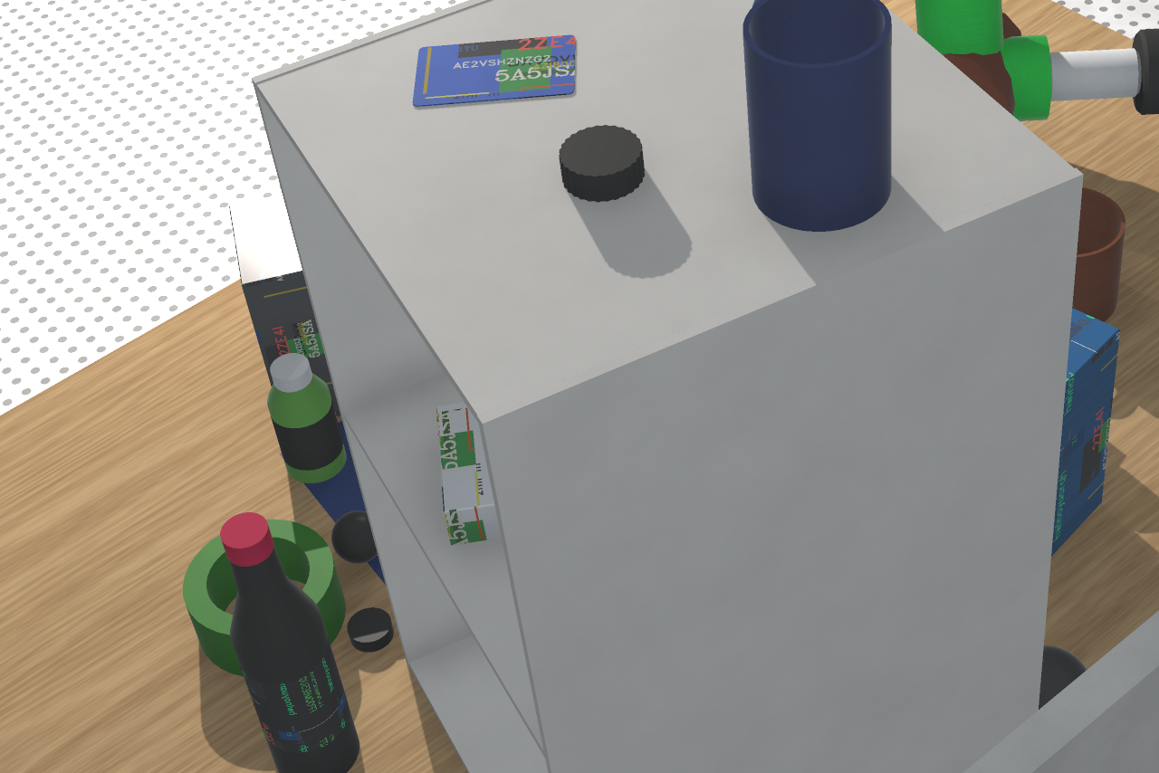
Depth reading at the ball seen at 354,538 (feet)? Leave out the unit.

4.9

Which sits in front relative to the camera, the spot at pixel 208,641 or the card seen at 494,71?

card seen at 494,71

Estimate the camera's range to the spot at pixel 1053,570. Answer in feet. Leave out the unit.

4.8

Find the distance between the mug seen at 819,110 and the camera. Answer in feet. Leave out the unit.

3.0

What's the distance from my viewpoint to the bottle seen at 286,657 (feet)? Leave out the unit.

4.2

Which is the more distant of the spot at pixel 865,254 and the spot at pixel 907,604?

spot at pixel 907,604

